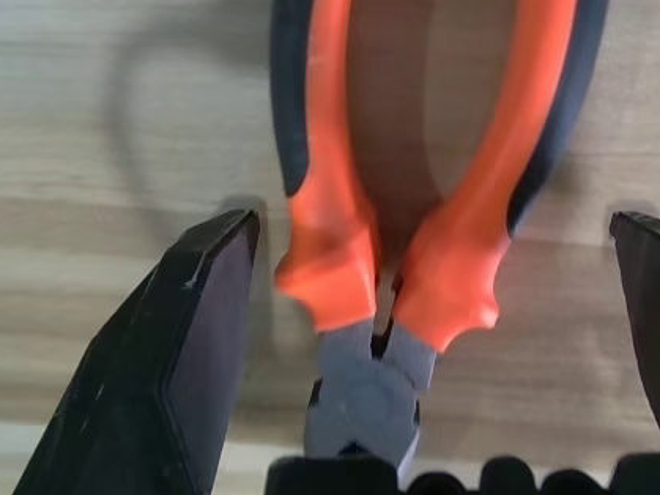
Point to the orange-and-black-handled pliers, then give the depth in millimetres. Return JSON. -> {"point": [465, 230], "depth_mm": 111}
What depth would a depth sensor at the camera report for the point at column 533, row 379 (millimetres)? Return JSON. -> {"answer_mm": 138}
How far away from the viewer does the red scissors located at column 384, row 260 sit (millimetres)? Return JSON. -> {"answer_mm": null}
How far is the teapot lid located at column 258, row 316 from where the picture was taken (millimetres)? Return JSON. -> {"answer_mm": null}
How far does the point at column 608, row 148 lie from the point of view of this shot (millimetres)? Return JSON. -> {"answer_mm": 118}
